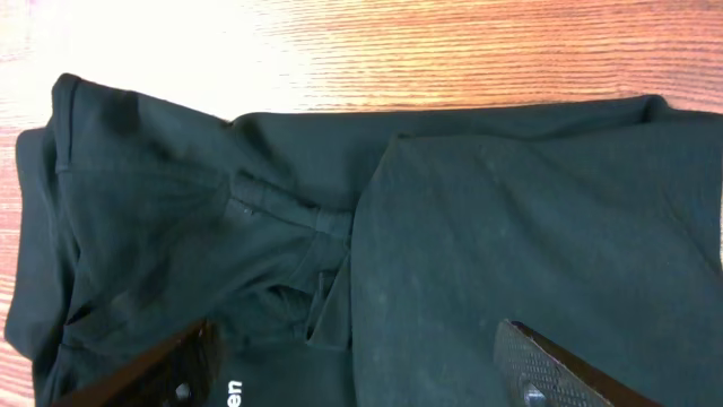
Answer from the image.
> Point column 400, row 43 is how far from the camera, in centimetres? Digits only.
21.0
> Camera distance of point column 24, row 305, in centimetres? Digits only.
27.7
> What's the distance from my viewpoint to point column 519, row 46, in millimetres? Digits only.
195
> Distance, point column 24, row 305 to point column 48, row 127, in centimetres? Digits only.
14.1
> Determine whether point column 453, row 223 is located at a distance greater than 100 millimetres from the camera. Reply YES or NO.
YES
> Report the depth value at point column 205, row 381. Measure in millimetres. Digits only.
88
